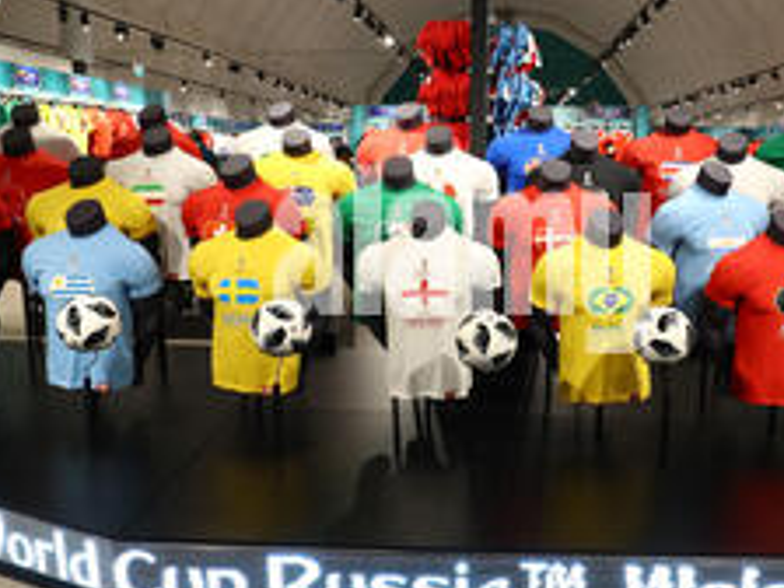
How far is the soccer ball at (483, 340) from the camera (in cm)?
283.6
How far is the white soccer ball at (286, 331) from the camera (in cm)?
287.1
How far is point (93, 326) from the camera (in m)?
3.055
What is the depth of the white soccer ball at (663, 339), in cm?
282.8
